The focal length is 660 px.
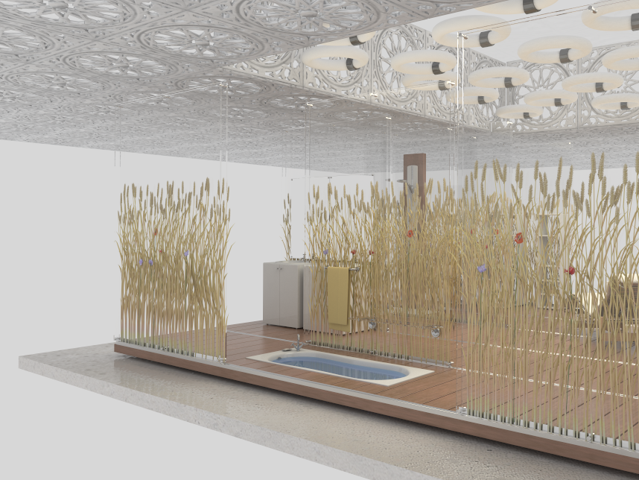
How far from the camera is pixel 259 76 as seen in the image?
681cm

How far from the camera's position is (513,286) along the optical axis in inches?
165

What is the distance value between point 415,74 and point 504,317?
394 centimetres

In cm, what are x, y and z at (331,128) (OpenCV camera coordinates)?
(12, -116, 687)

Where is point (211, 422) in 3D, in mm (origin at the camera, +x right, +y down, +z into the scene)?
(-837, 1415, 5187)

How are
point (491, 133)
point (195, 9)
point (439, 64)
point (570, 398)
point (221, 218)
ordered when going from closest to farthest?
point (570, 398)
point (491, 133)
point (195, 9)
point (221, 218)
point (439, 64)

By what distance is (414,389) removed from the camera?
5.20 meters

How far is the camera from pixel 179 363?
21.7 ft

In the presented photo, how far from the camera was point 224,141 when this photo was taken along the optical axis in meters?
6.19

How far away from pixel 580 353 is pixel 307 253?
3.65 m

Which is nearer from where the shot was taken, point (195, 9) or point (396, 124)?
point (195, 9)

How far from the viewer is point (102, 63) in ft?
20.5

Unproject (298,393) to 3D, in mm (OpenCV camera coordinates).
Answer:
(-175, 1268, 5522)

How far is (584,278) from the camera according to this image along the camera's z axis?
389 centimetres

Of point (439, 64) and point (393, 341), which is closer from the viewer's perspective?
point (393, 341)

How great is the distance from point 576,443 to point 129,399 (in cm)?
379

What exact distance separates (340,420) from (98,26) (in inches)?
138

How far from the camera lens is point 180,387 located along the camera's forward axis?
599 cm

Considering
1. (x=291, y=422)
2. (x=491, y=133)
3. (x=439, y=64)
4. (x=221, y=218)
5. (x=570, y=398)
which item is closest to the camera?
(x=570, y=398)

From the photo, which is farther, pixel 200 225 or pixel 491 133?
pixel 200 225

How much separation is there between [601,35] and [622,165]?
2.57 ft

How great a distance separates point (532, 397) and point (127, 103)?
5165 mm

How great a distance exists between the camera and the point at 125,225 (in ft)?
23.6
